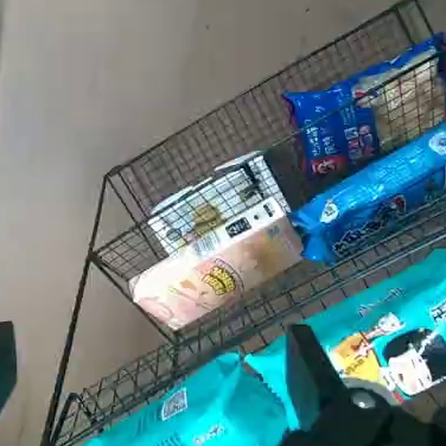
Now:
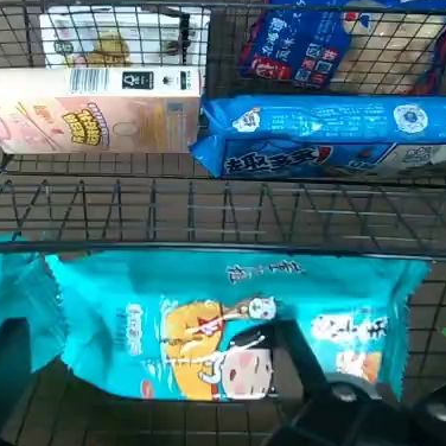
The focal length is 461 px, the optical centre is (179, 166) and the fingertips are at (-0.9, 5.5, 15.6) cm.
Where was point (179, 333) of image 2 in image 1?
[346, 362]
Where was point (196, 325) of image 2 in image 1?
[353, 352]
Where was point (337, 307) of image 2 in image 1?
[435, 296]
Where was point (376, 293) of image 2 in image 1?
out of view
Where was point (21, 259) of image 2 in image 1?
[230, 364]
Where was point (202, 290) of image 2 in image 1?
[344, 329]
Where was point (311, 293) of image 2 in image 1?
[412, 297]
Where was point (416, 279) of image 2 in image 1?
out of view
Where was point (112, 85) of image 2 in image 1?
[223, 240]
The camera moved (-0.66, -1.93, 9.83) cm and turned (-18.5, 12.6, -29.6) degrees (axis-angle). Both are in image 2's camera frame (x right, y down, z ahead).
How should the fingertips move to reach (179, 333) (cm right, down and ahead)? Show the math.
In image 1: (346, 362)
Lens distortion: small
Corrected for the turn = (346, 362) rotated by (18.5, -12.6, 29.6) degrees = (164, 229)
Shift in y = 229 − 333 = -104 px
Pixels from centre = 229 − 166 = 63 px
Depth = (focal length × move down − pixels from centre × move ahead) ÷ shift = (461 × (-1.93) − 63 × 9.83) ÷ (-104) = (-889.73 − 619.29) ÷ (-104) = -1509.02 ÷ (-104) = 14.5 cm
Right of the camera = (x − centre x) × depth ÷ focal length = (179 − 179) × 14.5 ÷ 461 = 0.0 cm
Down from the camera = (y − centre y) × depth ÷ focal length = (333 − 166) × 14.5 ÷ 461 = 5.3 cm
Offset = (right, down, depth) − fingertips = (0.0, 5.3, 14.5) − (-0.9, 5.5, 15.6) = (0.9, -0.2, -1.1) cm
Is that point where the fingertips would close? yes
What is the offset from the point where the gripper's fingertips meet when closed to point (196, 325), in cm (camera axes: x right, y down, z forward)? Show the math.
In image 1: (353, 352)
Lens distortion: small
Corrected for the turn = (353, 352) rotated by (18.5, -12.6, 29.6) degrees = (174, 225)
Shift in y = 225 − 325 = -100 px
Pixels from centre = 225 − 166 = 59 px
Depth = (focal length × move down − pixels from centre × move ahead) ÷ shift = (461 × (-1.93) − 59 × 9.83) ÷ (-100) = (-889.73 − 579.97) ÷ (-100) = -1469.7 ÷ (-100) = 14.7 cm
Right of the camera = (x − centre x) × depth ÷ focal length = (196 − 179) × 14.7 ÷ 461 = 0.5 cm
Down from the camera = (y − centre y) × depth ÷ focal length = (325 − 166) × 14.7 ÷ 461 = 5.1 cm
Offset = (right, down, depth) − fingertips = (0.5, 5.1, 14.7) − (-0.9, 5.5, 15.6) = (1.4, -0.4, -0.9) cm
Is that point where the fingertips would close? yes
